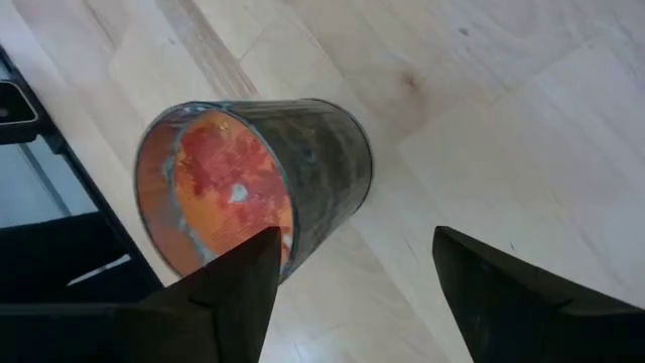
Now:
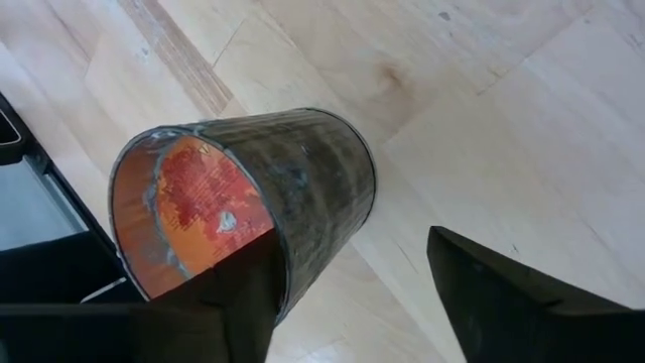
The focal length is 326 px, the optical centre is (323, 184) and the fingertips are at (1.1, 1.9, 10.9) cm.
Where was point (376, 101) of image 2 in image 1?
[394, 104]
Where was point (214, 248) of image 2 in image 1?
[224, 217]
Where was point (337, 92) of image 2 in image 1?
[357, 93]
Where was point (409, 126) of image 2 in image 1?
[423, 129]
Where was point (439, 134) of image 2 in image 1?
[450, 138]
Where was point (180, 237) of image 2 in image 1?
[193, 206]
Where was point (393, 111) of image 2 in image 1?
[409, 114]
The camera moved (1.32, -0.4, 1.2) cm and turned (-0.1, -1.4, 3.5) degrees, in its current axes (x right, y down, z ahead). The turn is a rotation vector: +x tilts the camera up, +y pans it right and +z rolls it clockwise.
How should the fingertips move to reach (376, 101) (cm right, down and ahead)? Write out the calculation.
Match in image 1: (394, 104)
Lens distortion: small
Corrected for the turn = (394, 104) rotated by (0.1, 1.4, -3.5) degrees = (397, 99)
Disparity in x = 397 - 376 = 21 px
Pixels from centre = 397 - 323 = 74 px
Depth = (focal length * move right - pixels from centre * move ahead) / disparity = (326 * 1.32 - 74 * 1.2) / 21 = (430.32 - 88.8) / 21 = 341.52 / 21 = 16.3 cm
Right of the camera = (x - centre x) * depth / focal length = (376 - 323) * 16.3 / 326 = 2.7 cm
Down from the camera = (y - centre y) * depth / focal length = (101 - 184) * 16.3 / 326 = -4.2 cm
From the fingertips = (right, down, depth) - fingertips = (2.7, -4.2, 16.3) - (1.1, 1.9, 10.9) = (1.6, -6.1, 5.4) cm
Between the fingers? no
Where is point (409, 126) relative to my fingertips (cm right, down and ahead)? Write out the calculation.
Match in image 1: (423, 129)
Lens distortion: small
Corrected for the turn = (423, 129) rotated by (0.1, 1.4, -3.5) degrees = (428, 122)
Disparity in x = 428 - 409 = 19 px
Pixels from centre = 428 - 323 = 105 px
Depth = (focal length * move right - pixels from centre * move ahead) / disparity = (326 * 1.32 - 105 * 1.2) / 19 = (430.32 - 126) / 19 = 304.32 / 19 = 16.0 cm
Right of the camera = (x - centre x) * depth / focal length = (409 - 323) * 16.0 / 326 = 4.2 cm
Down from the camera = (y - centre y) * depth / focal length = (126 - 184) * 16.0 / 326 = -2.8 cm
From the fingertips = (right, down, depth) - fingertips = (4.2, -2.8, 16.0) - (1.1, 1.9, 10.9) = (3.1, -4.7, 5.1) cm
Between the fingers? no
